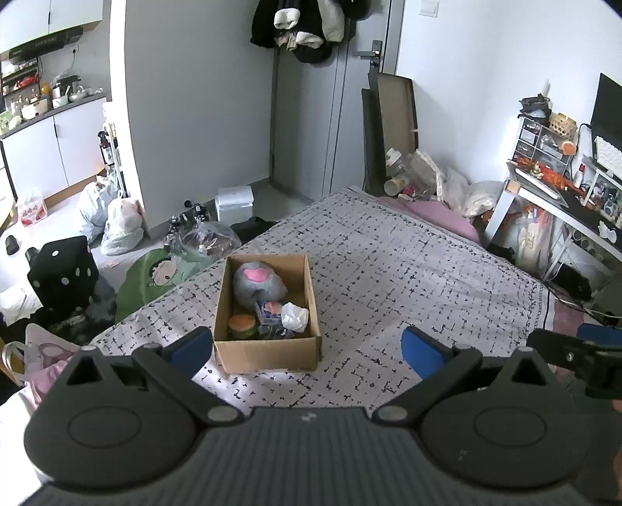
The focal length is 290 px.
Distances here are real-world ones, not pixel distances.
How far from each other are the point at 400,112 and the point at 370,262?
775 mm

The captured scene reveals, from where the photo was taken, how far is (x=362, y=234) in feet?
2.454

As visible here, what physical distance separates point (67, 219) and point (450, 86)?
238.2 cm

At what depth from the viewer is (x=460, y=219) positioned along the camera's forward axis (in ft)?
2.750

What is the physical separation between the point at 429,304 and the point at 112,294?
4.039 ft

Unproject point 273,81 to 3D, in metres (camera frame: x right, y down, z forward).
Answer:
(-0.211, -1.075, 1.507)

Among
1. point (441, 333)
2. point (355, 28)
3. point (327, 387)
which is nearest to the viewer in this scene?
point (327, 387)

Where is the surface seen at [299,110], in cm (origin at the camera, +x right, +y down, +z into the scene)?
(-4.9, -86.3, 151.6)

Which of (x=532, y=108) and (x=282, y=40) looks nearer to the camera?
(x=532, y=108)

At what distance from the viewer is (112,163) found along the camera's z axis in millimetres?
1283

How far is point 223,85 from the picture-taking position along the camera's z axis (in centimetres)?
127.7

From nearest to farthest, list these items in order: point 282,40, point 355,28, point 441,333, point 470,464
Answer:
1. point 470,464
2. point 441,333
3. point 355,28
4. point 282,40

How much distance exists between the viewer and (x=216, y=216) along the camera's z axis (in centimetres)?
152.4

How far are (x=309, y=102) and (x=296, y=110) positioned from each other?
115 millimetres

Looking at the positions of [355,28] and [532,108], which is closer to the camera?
[532,108]

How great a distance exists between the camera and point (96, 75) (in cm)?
156.0

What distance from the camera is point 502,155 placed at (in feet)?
3.077

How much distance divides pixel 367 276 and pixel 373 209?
289mm

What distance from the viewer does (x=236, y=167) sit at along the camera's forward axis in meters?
1.648

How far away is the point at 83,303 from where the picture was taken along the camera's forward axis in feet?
3.156

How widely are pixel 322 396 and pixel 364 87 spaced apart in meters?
1.335

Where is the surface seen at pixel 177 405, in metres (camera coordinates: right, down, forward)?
(-0.031, 0.035, 0.058)

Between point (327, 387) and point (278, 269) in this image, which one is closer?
point (327, 387)
